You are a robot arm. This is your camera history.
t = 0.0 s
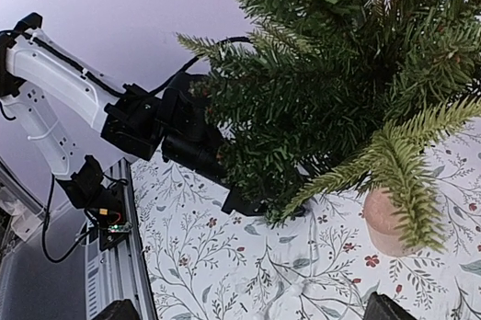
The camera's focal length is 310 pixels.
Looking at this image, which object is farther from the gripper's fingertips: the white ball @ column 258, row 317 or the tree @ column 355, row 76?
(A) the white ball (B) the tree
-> (A) the white ball
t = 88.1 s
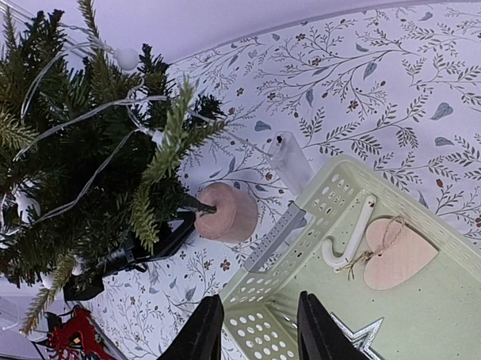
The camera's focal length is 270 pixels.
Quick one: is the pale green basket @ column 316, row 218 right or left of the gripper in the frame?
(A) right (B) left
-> (A) right
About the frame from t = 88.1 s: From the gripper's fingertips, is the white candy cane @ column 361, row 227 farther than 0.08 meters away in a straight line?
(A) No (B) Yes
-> (B) Yes
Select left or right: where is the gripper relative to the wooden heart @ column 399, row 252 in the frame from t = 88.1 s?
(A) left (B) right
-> (A) left
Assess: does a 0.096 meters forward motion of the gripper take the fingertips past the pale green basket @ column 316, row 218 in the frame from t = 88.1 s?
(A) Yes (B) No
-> (B) No
